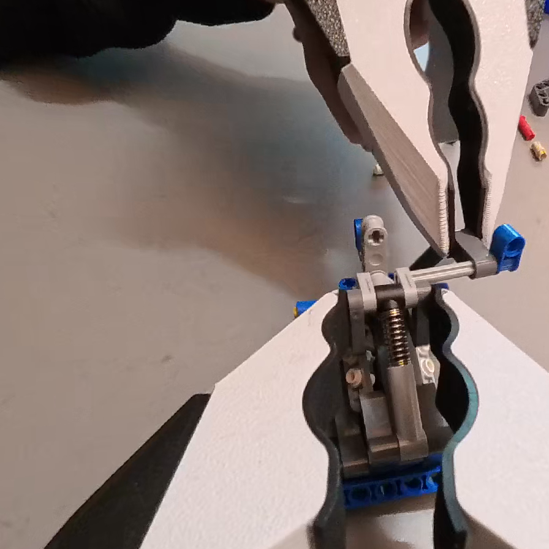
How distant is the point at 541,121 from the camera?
0.956ft

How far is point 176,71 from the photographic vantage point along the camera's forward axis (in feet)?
0.99

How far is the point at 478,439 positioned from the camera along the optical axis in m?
0.07

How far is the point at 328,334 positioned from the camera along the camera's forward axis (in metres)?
0.11

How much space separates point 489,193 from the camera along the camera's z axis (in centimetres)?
15.2

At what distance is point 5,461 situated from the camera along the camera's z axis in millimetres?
169
